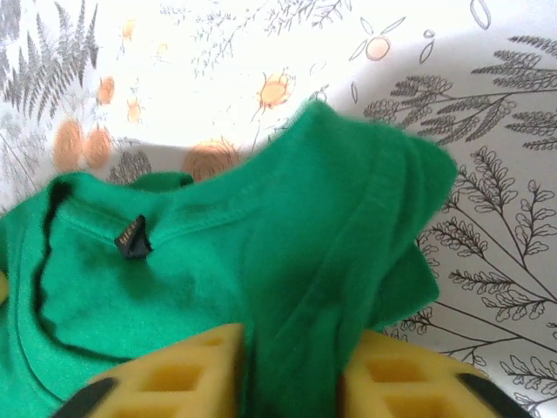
Would you say the end effector should go up or down, in its camera view, to point directly at the green cloth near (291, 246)?
Up.
would 0.02 metres of forward travel leave the gripper short of the green cloth
No.
